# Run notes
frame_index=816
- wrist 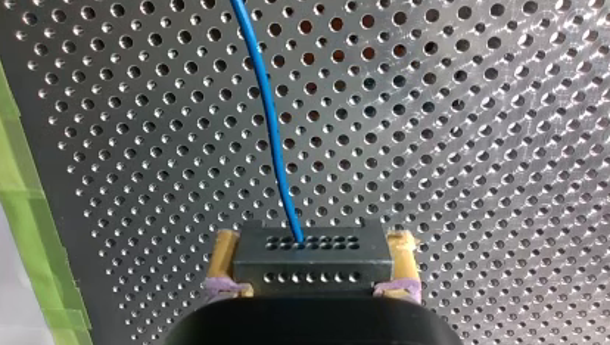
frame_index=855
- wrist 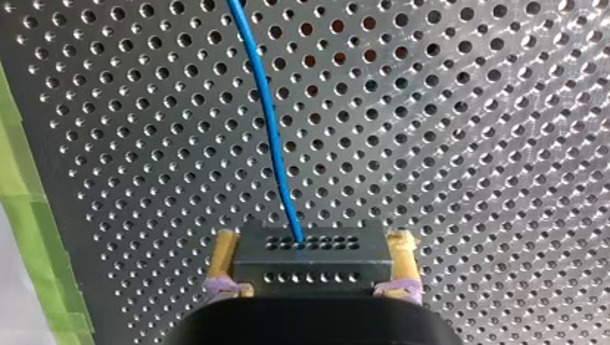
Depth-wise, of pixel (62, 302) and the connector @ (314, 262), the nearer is the connector @ (314, 262).
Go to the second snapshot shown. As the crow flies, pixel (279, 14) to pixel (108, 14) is 109 mm.
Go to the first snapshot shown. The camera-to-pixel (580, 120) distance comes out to 303 mm.
